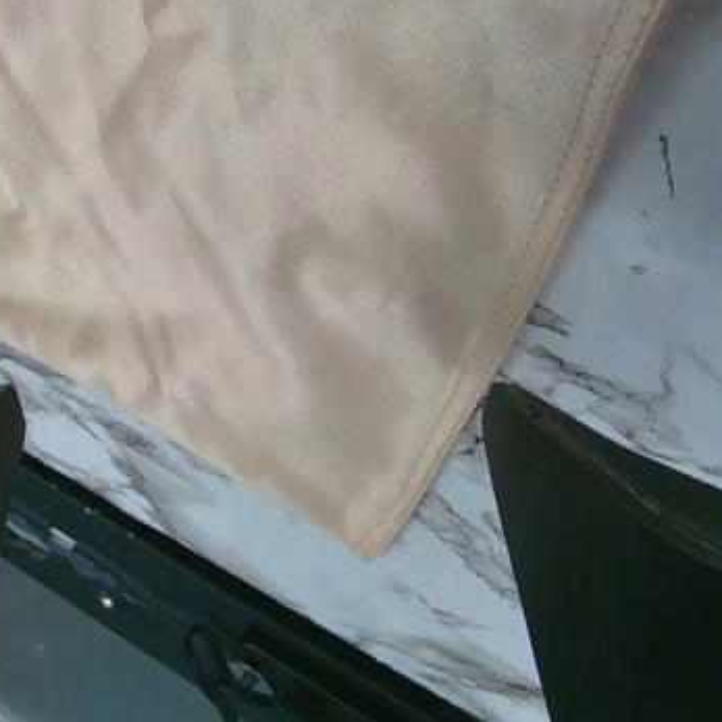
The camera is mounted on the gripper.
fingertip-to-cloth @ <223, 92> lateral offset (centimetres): left: 0.8
